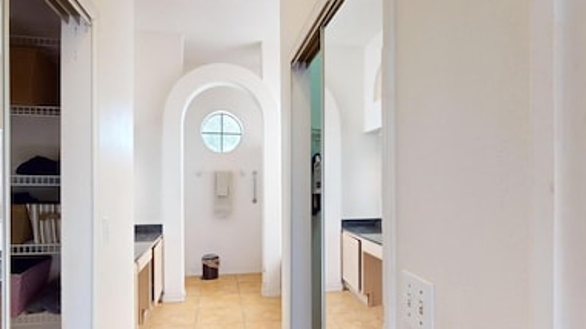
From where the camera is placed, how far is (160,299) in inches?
170

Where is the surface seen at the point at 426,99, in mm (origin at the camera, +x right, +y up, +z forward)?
(269, 130, 802)

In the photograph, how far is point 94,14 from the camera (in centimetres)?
172

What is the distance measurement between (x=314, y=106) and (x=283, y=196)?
0.58 meters

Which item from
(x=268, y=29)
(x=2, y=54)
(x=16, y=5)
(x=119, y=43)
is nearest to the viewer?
(x=2, y=54)

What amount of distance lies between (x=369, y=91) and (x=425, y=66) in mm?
776

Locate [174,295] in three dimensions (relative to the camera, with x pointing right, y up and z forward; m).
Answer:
(-1.34, -1.49, 4.37)

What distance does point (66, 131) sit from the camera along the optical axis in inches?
65.2

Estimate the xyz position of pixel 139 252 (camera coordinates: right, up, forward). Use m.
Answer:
(-1.30, -0.75, 3.27)

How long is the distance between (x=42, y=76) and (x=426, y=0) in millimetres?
1766

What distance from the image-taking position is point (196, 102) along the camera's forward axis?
5.68 meters

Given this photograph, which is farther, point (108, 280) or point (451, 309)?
point (108, 280)

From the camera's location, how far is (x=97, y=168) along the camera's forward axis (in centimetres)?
169

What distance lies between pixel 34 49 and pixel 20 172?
1.84ft

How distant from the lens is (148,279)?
3.55 metres

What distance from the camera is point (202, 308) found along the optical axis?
4.16 metres

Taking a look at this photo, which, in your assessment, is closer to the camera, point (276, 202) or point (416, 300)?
point (416, 300)

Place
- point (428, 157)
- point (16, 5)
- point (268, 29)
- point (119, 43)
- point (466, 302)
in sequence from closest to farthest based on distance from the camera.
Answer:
point (466, 302) → point (428, 157) → point (16, 5) → point (119, 43) → point (268, 29)

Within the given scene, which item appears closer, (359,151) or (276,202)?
(359,151)

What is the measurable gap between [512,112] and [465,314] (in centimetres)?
34

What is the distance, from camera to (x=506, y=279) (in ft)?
1.85

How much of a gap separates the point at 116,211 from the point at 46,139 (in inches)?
18.3

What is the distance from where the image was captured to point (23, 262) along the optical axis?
1561mm
